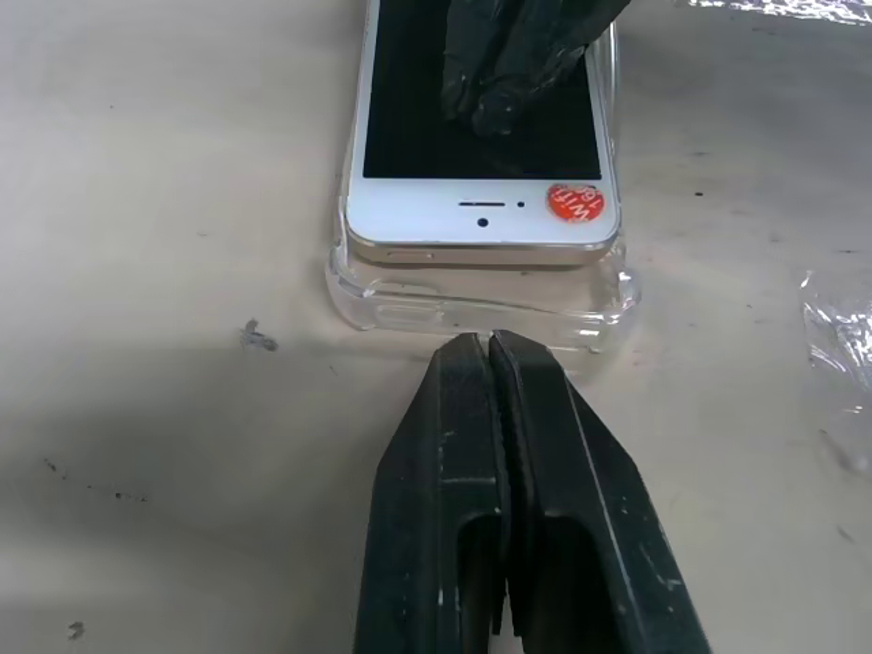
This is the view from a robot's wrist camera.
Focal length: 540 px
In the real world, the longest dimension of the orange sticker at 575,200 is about 1 centimetre.
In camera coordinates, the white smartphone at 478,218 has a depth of 11 centimetres.
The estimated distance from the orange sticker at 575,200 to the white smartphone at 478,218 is 2 centimetres.
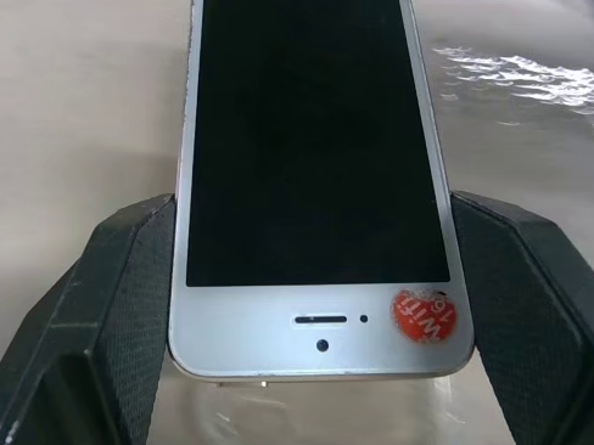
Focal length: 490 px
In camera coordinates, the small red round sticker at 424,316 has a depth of 9 centimetres.
